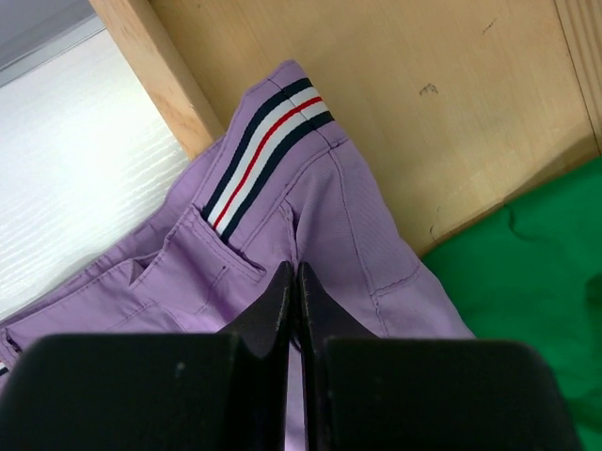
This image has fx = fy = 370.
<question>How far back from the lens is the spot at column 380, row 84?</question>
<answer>9 inches</answer>
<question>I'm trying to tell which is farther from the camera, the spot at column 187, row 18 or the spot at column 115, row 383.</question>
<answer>The spot at column 187, row 18</answer>
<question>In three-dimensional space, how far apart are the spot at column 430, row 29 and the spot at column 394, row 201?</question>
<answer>4 inches</answer>
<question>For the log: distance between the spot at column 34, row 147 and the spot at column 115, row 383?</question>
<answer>10 inches</answer>
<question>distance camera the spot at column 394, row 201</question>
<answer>10 inches</answer>
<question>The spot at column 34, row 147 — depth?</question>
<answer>9 inches</answer>
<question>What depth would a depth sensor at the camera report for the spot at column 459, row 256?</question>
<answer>10 inches</answer>
